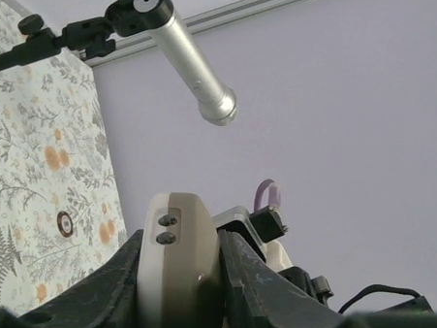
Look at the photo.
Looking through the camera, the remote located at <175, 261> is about 0.10m away.
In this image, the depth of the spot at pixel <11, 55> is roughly 0.37m.
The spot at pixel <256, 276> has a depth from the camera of 0.10m.
